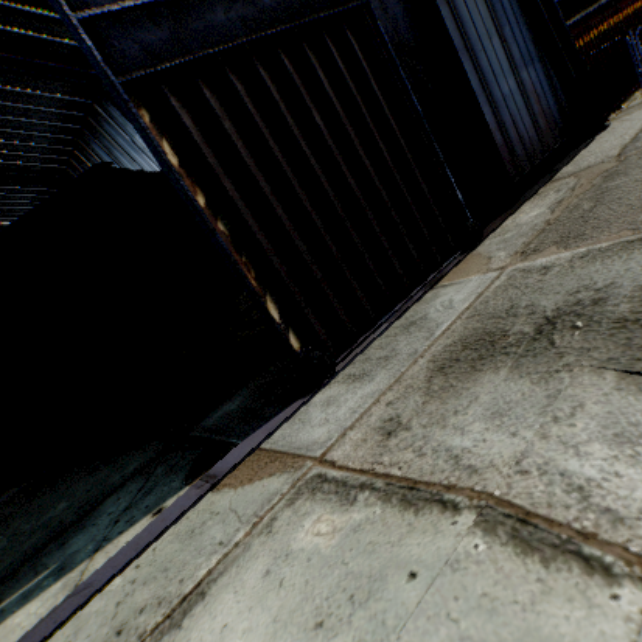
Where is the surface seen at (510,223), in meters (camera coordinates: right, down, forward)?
(3.66, -1.84, 9.33)

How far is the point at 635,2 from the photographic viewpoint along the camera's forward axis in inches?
719

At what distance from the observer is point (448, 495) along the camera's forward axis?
11.4ft

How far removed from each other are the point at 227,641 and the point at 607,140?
12337 mm

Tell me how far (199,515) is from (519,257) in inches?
221

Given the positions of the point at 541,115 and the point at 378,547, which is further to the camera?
the point at 541,115

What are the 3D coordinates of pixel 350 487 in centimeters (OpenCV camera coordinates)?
(28, 149, 431)

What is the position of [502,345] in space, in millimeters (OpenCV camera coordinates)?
(1938, 277, 5059)

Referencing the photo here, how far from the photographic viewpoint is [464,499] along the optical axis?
332 cm

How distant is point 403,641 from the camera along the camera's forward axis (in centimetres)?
261

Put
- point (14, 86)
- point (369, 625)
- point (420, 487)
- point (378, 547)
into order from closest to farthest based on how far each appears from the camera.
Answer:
point (369, 625), point (378, 547), point (420, 487), point (14, 86)

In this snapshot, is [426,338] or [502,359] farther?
[426,338]

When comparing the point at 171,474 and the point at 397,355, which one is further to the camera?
the point at 171,474

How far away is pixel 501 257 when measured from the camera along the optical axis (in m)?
7.77

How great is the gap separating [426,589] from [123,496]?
604cm

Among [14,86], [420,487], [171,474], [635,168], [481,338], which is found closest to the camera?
[420,487]

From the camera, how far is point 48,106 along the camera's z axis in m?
26.1

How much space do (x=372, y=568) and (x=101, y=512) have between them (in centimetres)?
566

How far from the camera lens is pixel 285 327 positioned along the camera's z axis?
7.03 metres

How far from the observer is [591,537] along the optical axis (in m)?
2.70

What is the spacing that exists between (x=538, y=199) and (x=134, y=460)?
29.8 ft

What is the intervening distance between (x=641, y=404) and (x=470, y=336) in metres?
2.46

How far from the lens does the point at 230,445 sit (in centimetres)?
700
